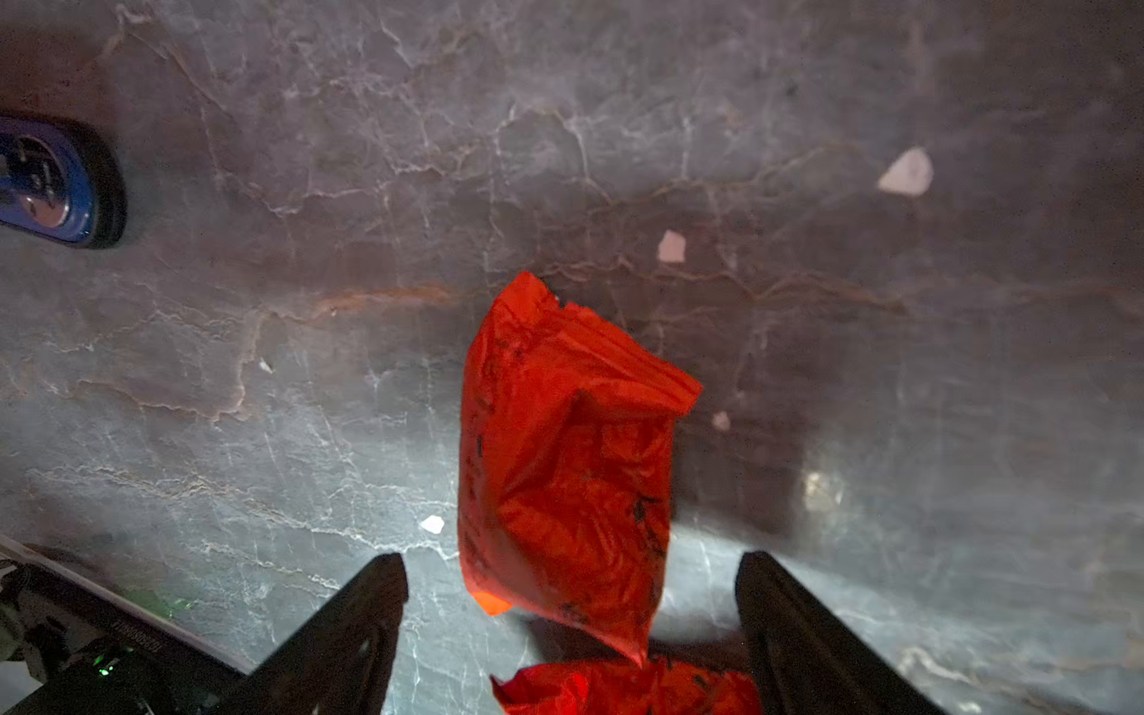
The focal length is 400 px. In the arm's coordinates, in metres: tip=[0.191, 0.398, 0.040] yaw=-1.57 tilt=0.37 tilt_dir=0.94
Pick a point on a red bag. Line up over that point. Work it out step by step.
Red bag: at (563, 465)
Going straight down, the gripper lands at: (567, 582)
Gap right in the image ≈ -0.003 m
Gap up in the image ≈ 0.026 m
Image right, in the arm's axes = (cos(yaw), sin(yaw)) = (cos(-1.57), sin(-1.57)) = (0.001, -1.000)
Image up, in the arm's axes = (-sin(yaw), cos(yaw)) = (1.000, 0.001)
Move = gap right · image right + gap up · image up = -0.003 · (0.001, -1.000) + 0.026 · (1.000, 0.001) = (0.026, 0.003) m
New position = tip + move = (0.191, 0.398) + (0.026, 0.003) = (0.217, 0.401) m
Length of the move = √(0.026² + 0.003²) = 0.026 m
Lined up to begin with (within 0.02 m)? 0.026 ≥ 0.02, so no
